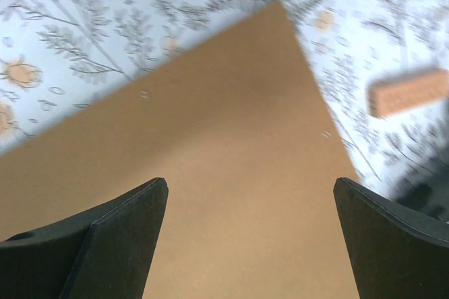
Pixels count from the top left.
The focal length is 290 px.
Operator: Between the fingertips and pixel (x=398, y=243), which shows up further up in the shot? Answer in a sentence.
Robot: The fingertips are further up in the shot.
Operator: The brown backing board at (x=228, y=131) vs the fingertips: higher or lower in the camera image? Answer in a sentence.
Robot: In the camera image, the brown backing board at (x=228, y=131) appears higher than the fingertips.
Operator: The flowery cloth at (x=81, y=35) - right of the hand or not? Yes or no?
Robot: No.
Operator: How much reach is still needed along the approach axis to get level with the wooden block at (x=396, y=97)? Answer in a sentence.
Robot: Depth-wise, along the approach, the wooden block at (x=396, y=97) lies in front of the fingers by 11.0 cm.
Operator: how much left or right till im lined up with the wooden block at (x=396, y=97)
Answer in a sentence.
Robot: Compared with the fingertips, the wooden block at (x=396, y=97) sits off to the side by 12.3 cm right.
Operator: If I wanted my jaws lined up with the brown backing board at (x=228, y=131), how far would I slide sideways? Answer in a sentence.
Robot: Centering the tool tip on the brown backing board at (x=228, y=131) calls for a sideways translation of 2.0 cm left.
